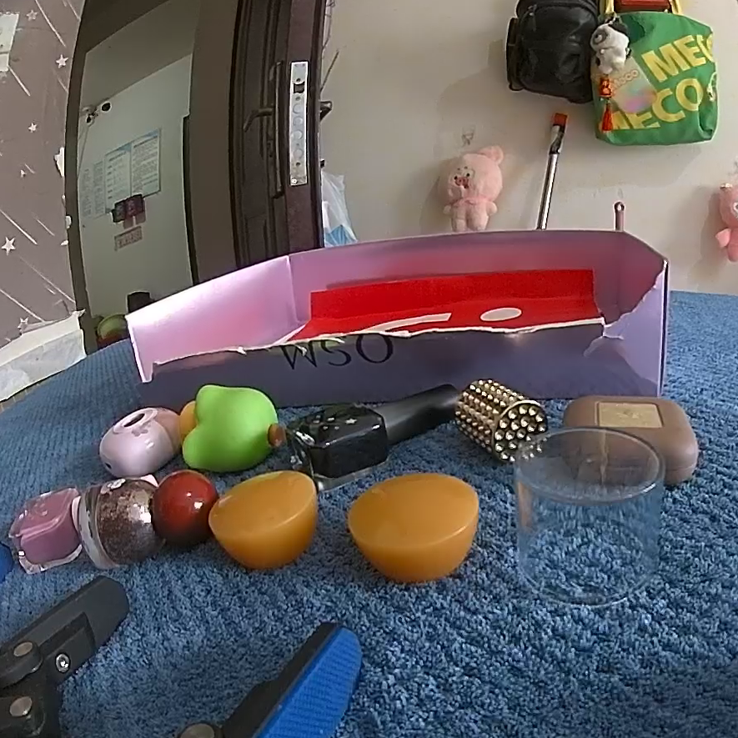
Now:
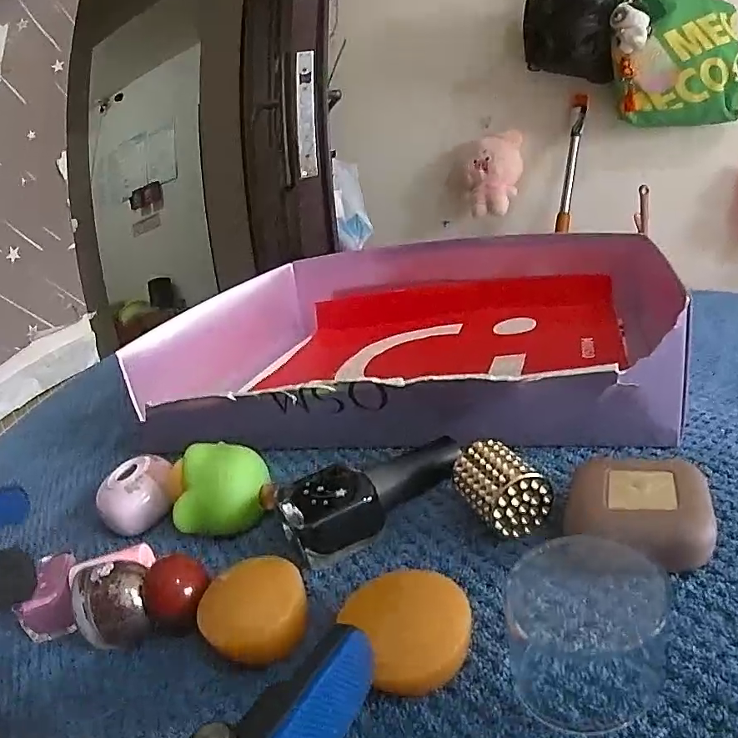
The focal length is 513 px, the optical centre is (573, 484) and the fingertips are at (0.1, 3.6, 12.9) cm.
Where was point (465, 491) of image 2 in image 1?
[466, 421]
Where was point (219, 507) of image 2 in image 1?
[229, 441]
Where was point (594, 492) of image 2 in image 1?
[586, 416]
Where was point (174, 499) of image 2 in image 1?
[183, 438]
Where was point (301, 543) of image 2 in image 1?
[311, 466]
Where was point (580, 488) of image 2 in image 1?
[573, 415]
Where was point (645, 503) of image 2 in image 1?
[633, 423]
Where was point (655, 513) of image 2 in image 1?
[642, 430]
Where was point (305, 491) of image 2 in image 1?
[315, 421]
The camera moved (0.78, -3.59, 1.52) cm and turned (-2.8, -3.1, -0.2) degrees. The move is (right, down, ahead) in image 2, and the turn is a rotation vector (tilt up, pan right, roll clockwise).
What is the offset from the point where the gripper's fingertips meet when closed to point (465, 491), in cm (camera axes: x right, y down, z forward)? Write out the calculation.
Same point in image 1: (466, 421)
Lens distortion: small
With the camera's turn undone = (466, 421) rotated by (2.8, 3.1, 0.2) degrees = (494, 396)
Disparity in y = 396 − 491 = -95 px
Pixels from centre = 396 − 484 = -88 px
Depth = (focal length × move down − pixels from centre × move ahead) / disparity = (513 × (-3.59) − (-88) × 1.52) / (-95) = (-1841.67 − (-133.76)) / (-95) = -1707.91 / (-95) = 18.0 cm
Right of the camera = (x − centre x) × depth / focal length = (465 − 573) × 18.0 / 513 = -3.8 cm
Down from the camera = (y − centre y) × depth / focal length = (491 − 484) × 18.0 / 513 = 0.2 cm
Offset = (right, down, depth) − fingertips = (-3.8, 0.2, 18.0) − (0.1, 3.6, 12.9) = (-3.9, -3.4, 5.1) cm
Would the fingertips close on that exact spot? no
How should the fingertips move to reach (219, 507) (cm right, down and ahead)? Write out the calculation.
Same point in image 1: (229, 441)
Lens distortion: too large to triangulate
Depth ≈ 16.3 cm
Right of the camera ≈ -13.6 cm
Down from the camera ≈ 0.9 cm
Offset = (right, down, depth) − fingertips = (-13.6, 0.9, 16.3) − (0.1, 3.6, 12.9) = (-13.7, -2.7, 3.4) cm
Would the fingertips close on that exact spot? no
